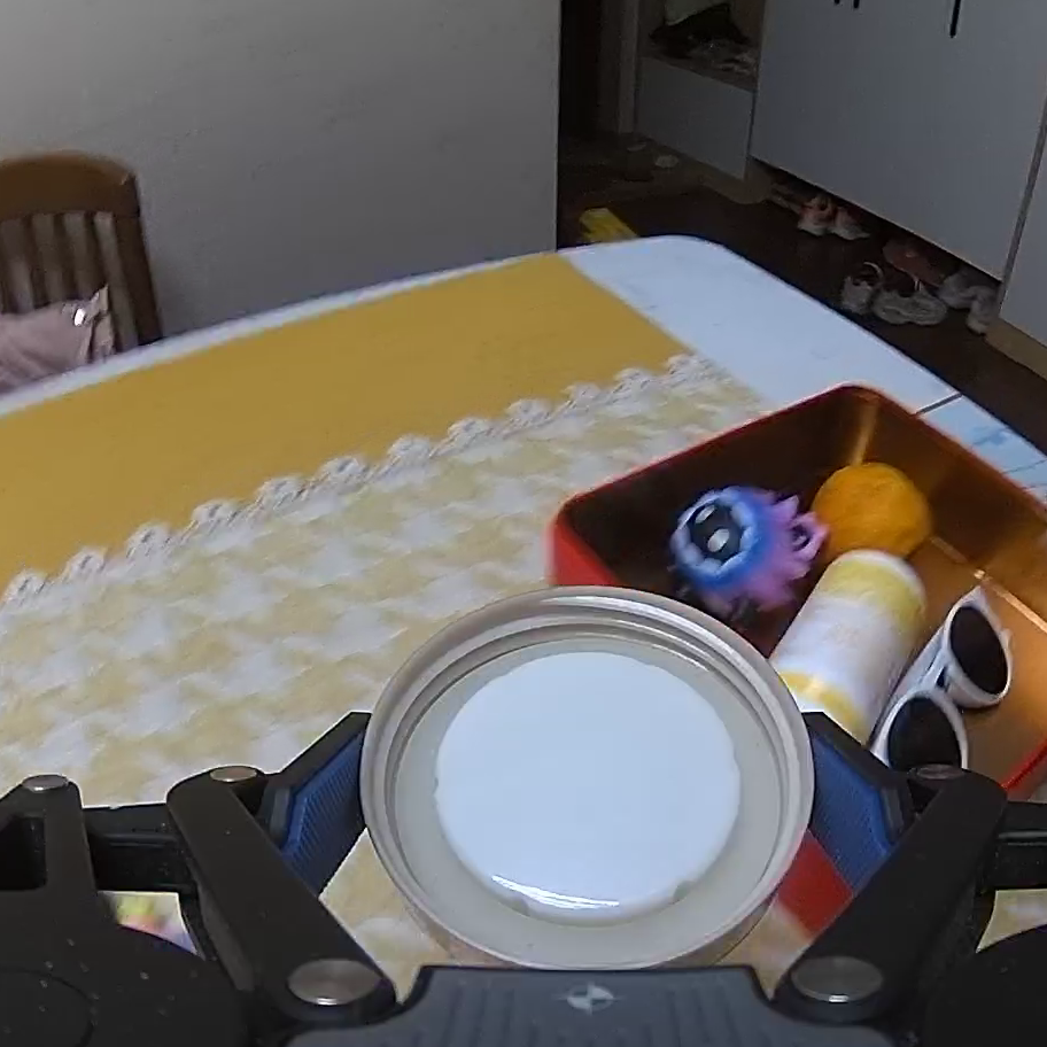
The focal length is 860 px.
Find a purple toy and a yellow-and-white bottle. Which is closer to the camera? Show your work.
Purple toy: pixel (739, 551), depth ≈ 32.0 cm
Yellow-and-white bottle: pixel (848, 643), depth ≈ 28.3 cm
Depths: 28.3 < 32.0
Closer to the camera: yellow-and-white bottle
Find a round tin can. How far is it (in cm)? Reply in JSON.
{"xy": [584, 792], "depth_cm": 13.4}
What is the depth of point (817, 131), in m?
2.28
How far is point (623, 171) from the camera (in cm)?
271.5
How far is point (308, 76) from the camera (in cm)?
103.4
